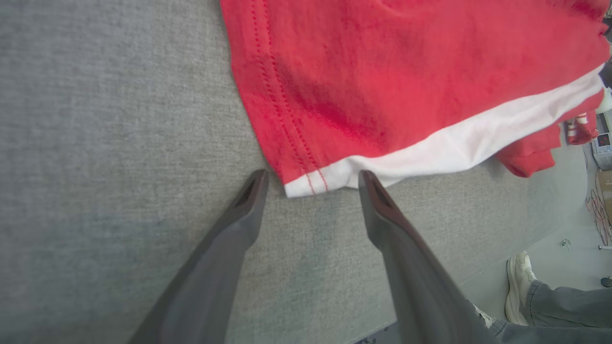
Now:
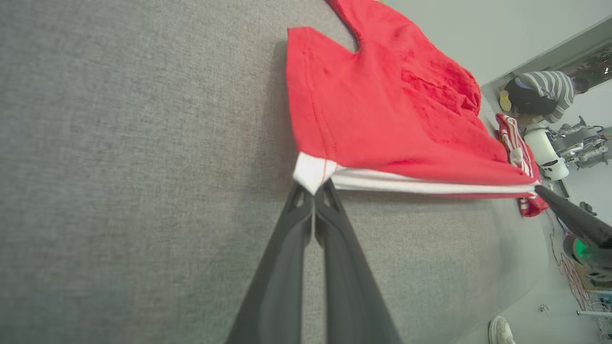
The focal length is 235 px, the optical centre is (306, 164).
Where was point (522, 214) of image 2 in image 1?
[568, 142]
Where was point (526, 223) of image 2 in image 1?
[570, 152]
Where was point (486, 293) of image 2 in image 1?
[522, 224]
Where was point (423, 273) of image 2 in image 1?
[455, 201]
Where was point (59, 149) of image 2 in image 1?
out of view
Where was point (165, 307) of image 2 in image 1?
[128, 237]
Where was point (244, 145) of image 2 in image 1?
[217, 30]
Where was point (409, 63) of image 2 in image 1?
out of view
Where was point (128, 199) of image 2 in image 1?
[56, 100]
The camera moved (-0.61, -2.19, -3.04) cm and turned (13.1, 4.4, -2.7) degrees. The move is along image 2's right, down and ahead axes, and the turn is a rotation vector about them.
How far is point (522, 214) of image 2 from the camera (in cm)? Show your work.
In image 1: (568, 142)
Lens distortion: too large to triangulate
Depth by eye ≈ 37.5 cm
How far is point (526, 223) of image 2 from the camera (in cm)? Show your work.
In image 1: (570, 152)
Lens distortion: too large to triangulate
Depth by eye ≈ 38.3 cm
